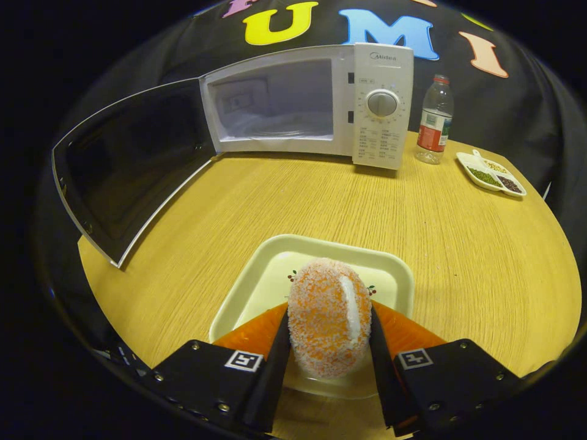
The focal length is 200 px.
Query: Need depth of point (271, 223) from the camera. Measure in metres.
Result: 0.232 metres, roughly.
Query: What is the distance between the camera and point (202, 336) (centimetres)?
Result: I'd say 13.7 centimetres.
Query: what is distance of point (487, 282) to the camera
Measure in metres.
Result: 0.118 metres.
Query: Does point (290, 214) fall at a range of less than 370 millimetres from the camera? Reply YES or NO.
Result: YES
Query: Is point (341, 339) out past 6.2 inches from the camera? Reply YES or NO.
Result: NO
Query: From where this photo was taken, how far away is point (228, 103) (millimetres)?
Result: 339 millimetres.
